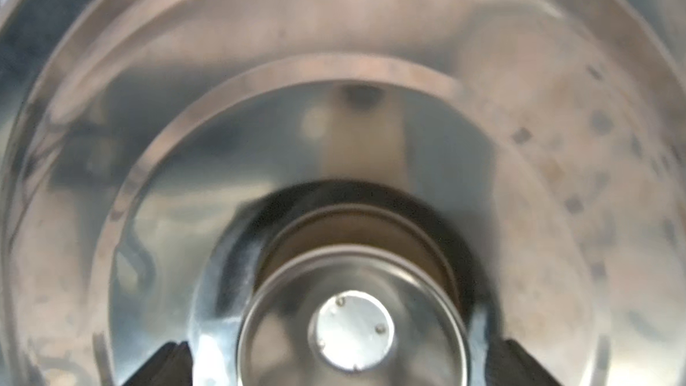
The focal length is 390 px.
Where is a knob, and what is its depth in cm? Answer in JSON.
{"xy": [355, 366], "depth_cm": 10.6}
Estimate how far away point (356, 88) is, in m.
0.110
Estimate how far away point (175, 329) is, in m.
0.119
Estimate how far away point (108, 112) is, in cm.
11.4
